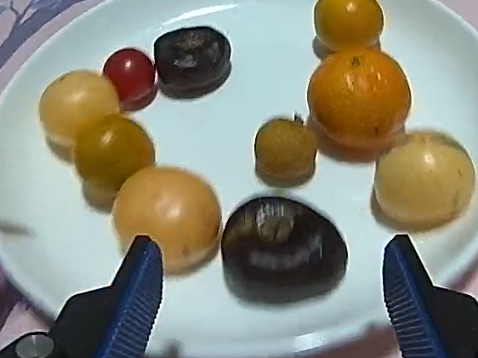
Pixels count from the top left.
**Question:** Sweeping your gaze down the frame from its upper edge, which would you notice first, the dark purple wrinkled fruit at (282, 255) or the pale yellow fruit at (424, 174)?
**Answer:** the pale yellow fruit

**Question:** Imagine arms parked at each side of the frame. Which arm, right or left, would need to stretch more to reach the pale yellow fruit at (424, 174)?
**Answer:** left

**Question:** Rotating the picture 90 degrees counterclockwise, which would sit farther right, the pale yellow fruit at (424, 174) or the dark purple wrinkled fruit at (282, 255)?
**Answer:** the dark purple wrinkled fruit

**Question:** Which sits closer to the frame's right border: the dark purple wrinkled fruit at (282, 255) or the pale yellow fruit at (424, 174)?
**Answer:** the pale yellow fruit

